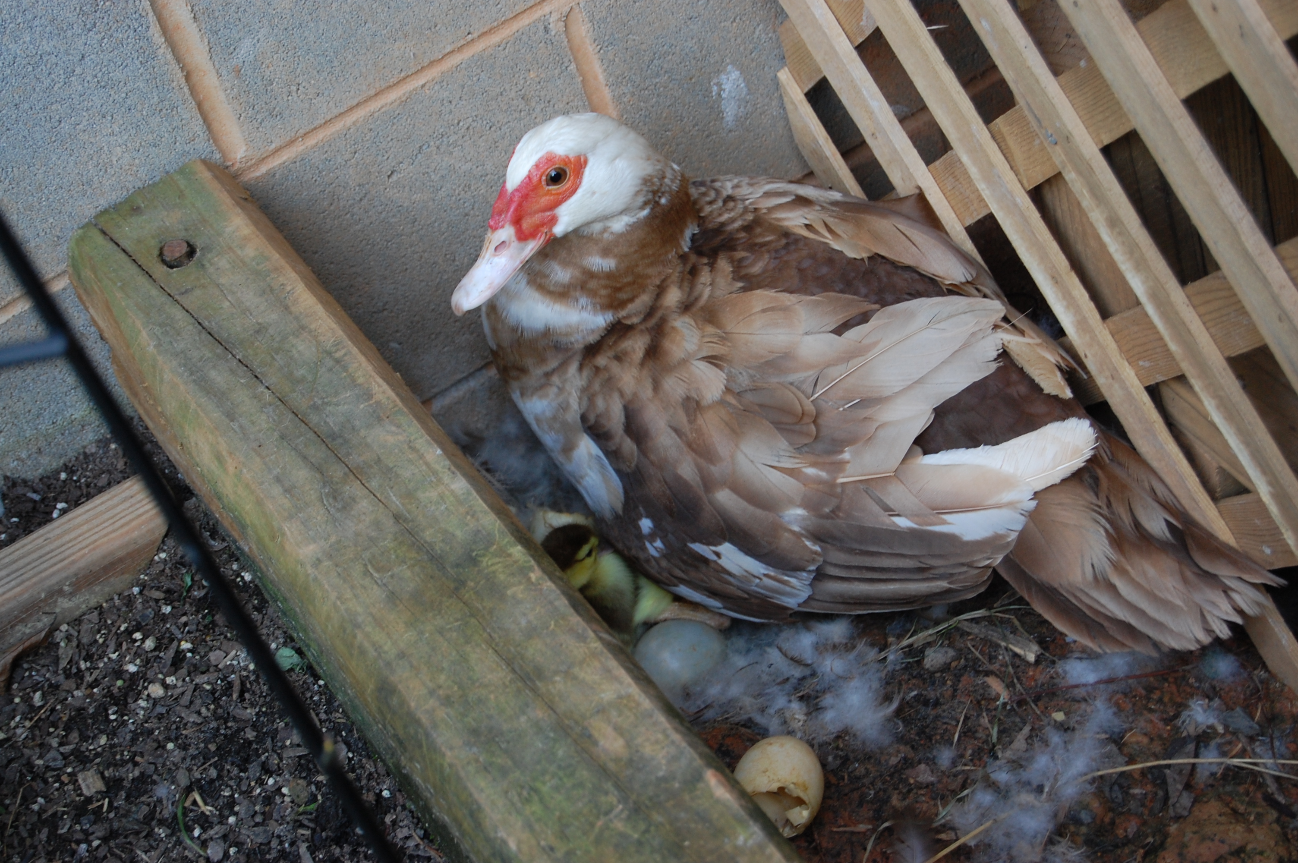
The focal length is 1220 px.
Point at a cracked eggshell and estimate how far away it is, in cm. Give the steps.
Position in the image: (783, 782)
Opposite edges: (760, 740), (806, 827)
Size in the image = √((806 − 760)² + (827 − 740)²) = 98 px
Physical size ≈ 4.7 cm
Depth = focal length × physical size / size in the image = 1220 × 4.7 / 98 = 58.5 cm
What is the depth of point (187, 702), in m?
0.614
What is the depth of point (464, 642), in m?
0.478
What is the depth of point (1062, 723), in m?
0.623
